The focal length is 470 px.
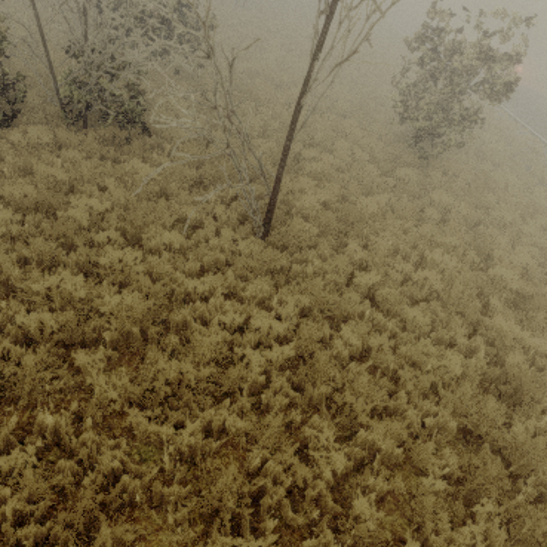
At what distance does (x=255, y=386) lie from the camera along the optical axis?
6.69m

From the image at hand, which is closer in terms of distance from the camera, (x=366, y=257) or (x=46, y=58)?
(x=366, y=257)

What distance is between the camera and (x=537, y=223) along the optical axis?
1302cm

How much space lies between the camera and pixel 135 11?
376 inches

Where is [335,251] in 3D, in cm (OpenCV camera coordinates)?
(137, -50, 1017)

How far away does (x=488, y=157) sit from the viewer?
1726 centimetres

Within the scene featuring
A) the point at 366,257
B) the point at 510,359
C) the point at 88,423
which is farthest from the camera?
the point at 366,257

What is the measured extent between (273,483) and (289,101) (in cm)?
1413

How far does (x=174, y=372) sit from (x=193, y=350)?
0.61 metres

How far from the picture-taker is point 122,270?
803 centimetres

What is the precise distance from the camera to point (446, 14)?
43.7ft

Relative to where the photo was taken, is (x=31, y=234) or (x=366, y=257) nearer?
(x=31, y=234)

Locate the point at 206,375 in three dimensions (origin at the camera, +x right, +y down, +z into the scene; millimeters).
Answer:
(-822, 1282, 6133)

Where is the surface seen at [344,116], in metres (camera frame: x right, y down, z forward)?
(2.78, -6.07, 17.88)

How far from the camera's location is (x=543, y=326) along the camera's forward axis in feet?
30.9

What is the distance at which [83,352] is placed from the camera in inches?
253

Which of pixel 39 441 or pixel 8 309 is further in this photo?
pixel 8 309

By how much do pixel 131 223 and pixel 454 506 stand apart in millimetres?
6641

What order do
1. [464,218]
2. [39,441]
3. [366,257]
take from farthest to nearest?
1. [464,218]
2. [366,257]
3. [39,441]

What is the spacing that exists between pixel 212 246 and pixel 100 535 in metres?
5.16

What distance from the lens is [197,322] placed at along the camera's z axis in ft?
23.4

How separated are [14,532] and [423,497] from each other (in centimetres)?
429
